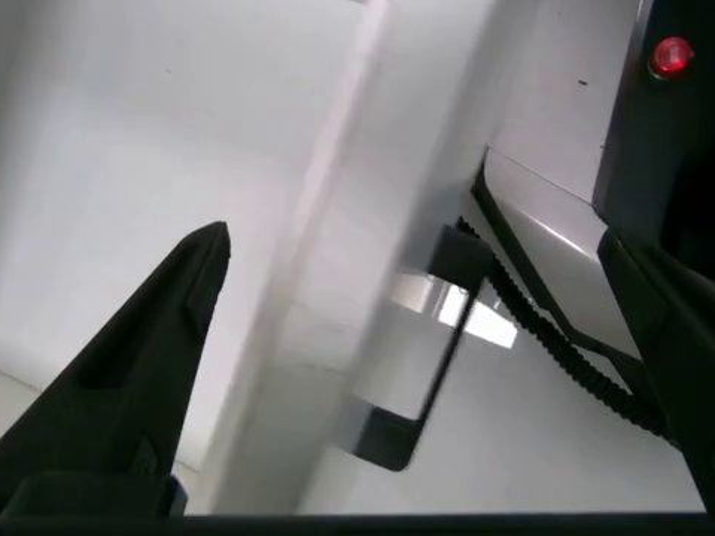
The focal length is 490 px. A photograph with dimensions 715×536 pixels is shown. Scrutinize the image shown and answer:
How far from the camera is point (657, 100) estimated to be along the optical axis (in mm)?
343

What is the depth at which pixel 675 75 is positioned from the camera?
0.339 meters

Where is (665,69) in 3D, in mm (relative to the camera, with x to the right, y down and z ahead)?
(223, -144, 336)

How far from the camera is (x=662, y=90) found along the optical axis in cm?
34.3

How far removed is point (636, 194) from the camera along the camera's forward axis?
1.145 ft

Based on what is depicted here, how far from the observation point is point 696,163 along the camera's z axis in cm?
34.6

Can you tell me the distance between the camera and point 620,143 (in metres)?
0.347

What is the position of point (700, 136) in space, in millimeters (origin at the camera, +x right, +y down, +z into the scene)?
(255, -98, 342)

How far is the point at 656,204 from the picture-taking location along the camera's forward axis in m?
0.349

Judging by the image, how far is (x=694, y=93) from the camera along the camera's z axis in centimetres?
34.1

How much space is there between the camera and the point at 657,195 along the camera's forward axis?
349 millimetres

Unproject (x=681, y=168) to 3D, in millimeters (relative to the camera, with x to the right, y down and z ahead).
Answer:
(243, -74, 346)
